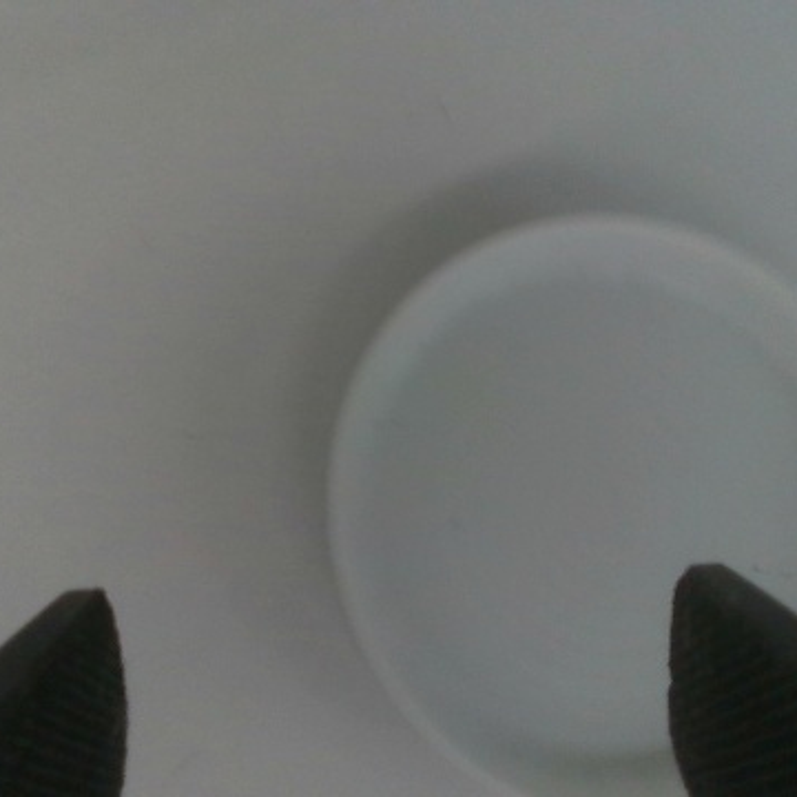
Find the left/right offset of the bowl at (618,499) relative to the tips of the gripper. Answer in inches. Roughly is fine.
3 in right
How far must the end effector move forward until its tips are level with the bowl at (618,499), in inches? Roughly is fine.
8 in
